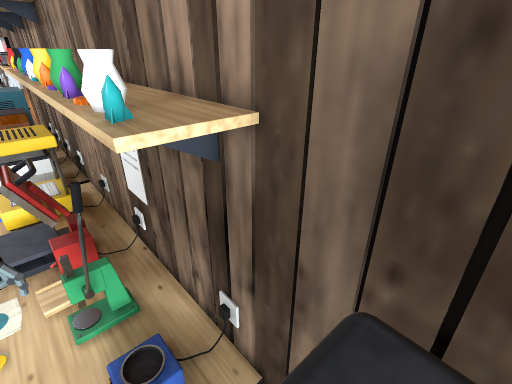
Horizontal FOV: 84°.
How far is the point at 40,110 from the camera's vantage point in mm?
3015

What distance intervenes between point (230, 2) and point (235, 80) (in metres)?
0.119

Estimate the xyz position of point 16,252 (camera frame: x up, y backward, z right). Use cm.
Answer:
(-24.5, -114.4, -96.8)

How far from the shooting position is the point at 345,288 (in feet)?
1.519

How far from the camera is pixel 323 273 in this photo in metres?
0.491

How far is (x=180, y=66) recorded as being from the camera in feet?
2.102

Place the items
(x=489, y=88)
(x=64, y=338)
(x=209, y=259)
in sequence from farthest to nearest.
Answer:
(x=64, y=338) > (x=209, y=259) > (x=489, y=88)

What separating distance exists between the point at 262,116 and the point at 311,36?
15.1 centimetres

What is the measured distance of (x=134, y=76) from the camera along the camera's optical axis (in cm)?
85.6

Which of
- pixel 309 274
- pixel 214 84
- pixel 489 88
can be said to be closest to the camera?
pixel 489 88

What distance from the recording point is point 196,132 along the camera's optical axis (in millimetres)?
416

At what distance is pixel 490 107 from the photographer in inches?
10.24

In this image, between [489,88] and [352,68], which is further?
[352,68]

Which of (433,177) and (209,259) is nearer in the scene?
(433,177)

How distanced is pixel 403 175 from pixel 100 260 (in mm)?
921

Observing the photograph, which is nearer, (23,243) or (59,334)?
(59,334)

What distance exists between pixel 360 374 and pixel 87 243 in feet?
3.957

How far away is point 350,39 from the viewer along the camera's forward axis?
1.098 feet

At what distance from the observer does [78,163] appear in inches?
85.01

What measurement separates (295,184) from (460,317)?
0.923 ft

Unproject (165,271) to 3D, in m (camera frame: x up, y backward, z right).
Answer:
(-0.330, -1.175, -0.376)

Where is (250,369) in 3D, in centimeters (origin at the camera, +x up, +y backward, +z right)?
(-51.3, -81.7, -1.6)

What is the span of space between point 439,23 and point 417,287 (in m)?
0.304
